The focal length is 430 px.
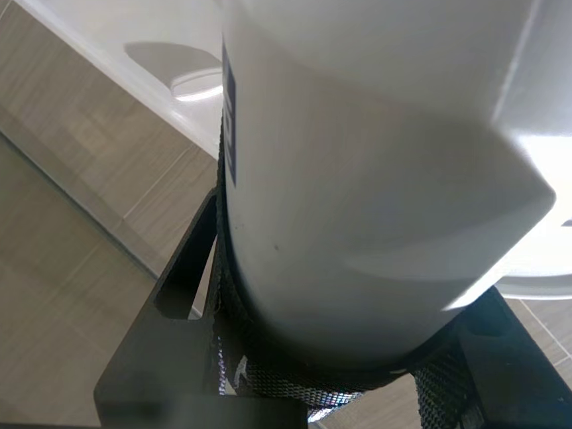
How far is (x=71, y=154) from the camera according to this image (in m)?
0.595

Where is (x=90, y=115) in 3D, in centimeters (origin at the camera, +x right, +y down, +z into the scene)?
(-26.6, -13.5, 57.3)

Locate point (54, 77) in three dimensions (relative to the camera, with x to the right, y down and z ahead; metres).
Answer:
(-0.305, -0.180, 0.554)

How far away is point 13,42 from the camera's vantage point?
54.1 centimetres

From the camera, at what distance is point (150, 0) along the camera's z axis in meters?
0.246

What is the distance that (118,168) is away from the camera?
0.597m

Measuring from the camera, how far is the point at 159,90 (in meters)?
0.275

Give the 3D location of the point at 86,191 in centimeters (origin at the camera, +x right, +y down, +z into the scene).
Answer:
(-29.3, -3.3, 61.8)

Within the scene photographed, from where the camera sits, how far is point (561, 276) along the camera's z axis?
0.904ft

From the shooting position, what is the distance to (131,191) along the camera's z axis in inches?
23.74

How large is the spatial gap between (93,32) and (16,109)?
411mm

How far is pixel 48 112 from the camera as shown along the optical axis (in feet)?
1.877

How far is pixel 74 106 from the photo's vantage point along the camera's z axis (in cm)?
56.7
